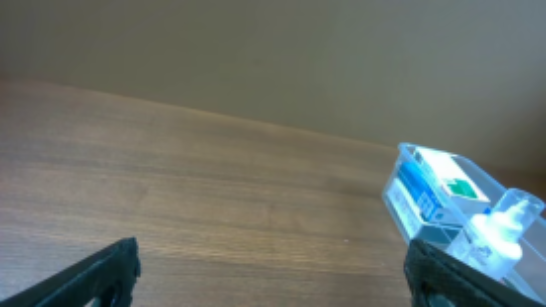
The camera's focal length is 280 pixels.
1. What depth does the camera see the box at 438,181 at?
14 in.
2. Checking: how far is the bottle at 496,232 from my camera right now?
11 in.
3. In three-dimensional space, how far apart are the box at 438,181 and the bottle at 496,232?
4 in.
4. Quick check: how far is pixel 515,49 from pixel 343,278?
25 in.
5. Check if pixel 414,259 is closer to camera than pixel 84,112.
Yes.
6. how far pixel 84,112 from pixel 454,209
23 in.
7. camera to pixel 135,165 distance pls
15 in.
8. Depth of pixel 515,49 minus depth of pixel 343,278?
11 in.
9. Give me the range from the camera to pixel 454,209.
13 in.
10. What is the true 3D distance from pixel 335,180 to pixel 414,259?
16 in.
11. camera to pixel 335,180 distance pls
19 in.
